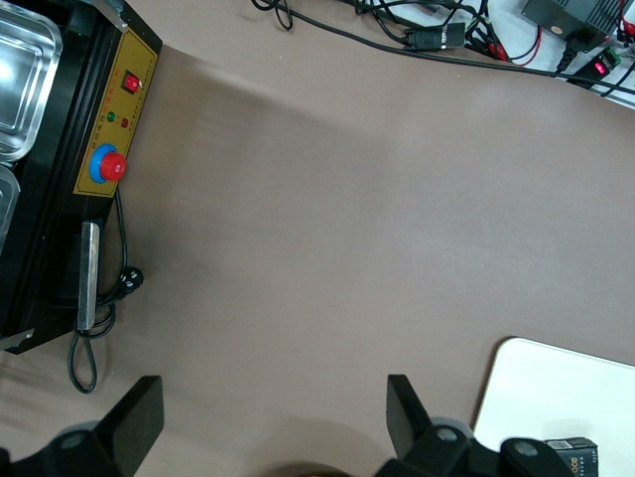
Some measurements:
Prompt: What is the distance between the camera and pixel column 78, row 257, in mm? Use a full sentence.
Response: From the viewpoint of this photo, pixel column 78, row 257 is 482 millimetres away.

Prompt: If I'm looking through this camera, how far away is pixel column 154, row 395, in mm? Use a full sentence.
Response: The depth of pixel column 154, row 395 is 126 millimetres.

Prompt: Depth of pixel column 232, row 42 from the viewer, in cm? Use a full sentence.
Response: From the viewpoint of this photo, pixel column 232, row 42 is 57.0 centimetres away.

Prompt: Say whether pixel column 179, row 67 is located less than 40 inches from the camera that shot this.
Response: yes

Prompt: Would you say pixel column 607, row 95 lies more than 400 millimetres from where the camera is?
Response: yes

